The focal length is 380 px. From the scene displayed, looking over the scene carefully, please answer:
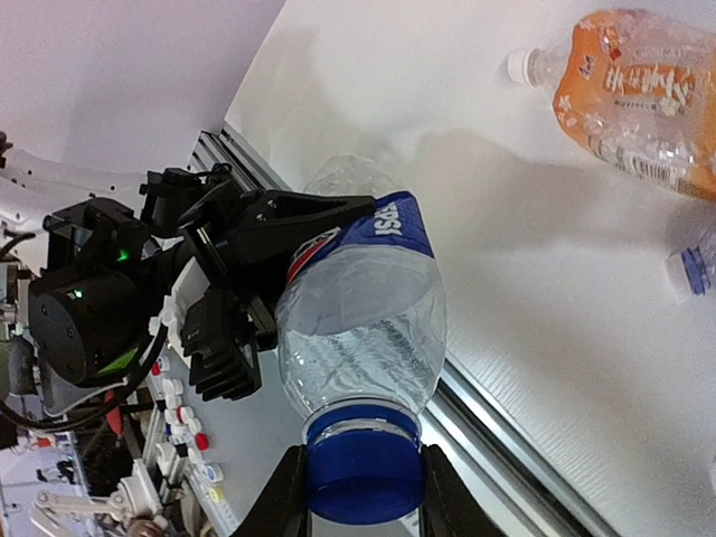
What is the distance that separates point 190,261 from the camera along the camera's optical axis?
20.4 cm

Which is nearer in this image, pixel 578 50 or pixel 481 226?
pixel 578 50

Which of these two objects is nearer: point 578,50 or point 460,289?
point 578,50

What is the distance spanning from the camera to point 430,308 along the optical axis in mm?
142

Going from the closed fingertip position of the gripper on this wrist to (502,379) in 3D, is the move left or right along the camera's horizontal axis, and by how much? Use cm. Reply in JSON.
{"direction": "right", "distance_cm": 11.4}

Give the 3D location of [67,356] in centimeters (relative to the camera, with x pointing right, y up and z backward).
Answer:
(-17.1, -5.2, -17.4)

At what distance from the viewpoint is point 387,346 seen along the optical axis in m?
0.123

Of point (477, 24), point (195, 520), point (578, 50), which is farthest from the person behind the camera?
point (195, 520)

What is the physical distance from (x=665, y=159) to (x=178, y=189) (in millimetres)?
471

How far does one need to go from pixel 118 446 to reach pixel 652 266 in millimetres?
4073

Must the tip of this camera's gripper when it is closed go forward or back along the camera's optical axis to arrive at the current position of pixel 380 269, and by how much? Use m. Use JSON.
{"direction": "forward", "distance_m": 0.055}

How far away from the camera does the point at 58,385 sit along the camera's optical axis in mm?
1306

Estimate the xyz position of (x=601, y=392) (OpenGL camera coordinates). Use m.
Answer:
(0.178, -0.092, -0.232)

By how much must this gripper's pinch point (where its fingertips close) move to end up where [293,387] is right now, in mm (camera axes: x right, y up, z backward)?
(-24, 11, -32)

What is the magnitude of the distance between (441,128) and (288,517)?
333mm

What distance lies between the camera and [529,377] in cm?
27.0

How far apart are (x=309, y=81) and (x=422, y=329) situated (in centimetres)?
42.8

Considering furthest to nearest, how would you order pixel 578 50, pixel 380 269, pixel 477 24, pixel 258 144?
1. pixel 258 144
2. pixel 477 24
3. pixel 578 50
4. pixel 380 269

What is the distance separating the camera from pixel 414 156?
350mm

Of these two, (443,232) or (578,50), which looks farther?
(443,232)

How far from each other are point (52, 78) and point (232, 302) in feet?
1.851

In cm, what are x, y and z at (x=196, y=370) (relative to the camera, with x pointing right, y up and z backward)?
(-6.7, -4.2, -14.2)

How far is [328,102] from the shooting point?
1.409 feet

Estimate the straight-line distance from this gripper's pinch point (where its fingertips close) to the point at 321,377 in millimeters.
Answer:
33

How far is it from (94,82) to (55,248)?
0.399 metres

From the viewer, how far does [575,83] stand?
0.211 m

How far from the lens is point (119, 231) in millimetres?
243
